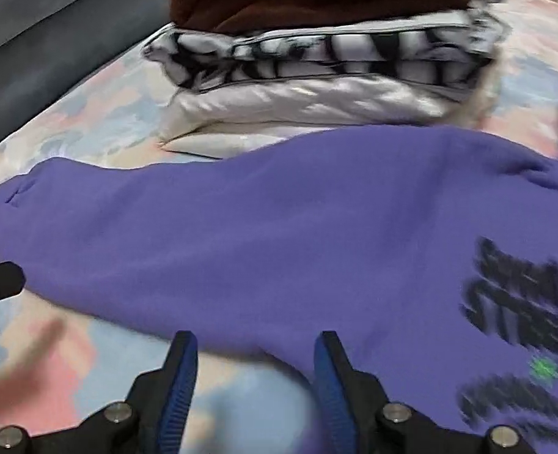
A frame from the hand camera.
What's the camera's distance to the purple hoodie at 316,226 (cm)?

Around 23.4 cm

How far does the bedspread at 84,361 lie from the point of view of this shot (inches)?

Around 7.5 in

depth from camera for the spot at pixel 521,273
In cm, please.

Around 19.7 cm

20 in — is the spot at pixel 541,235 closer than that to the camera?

Yes

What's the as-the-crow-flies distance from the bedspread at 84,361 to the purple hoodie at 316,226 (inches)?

Around 6.5 in

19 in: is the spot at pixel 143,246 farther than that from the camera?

No

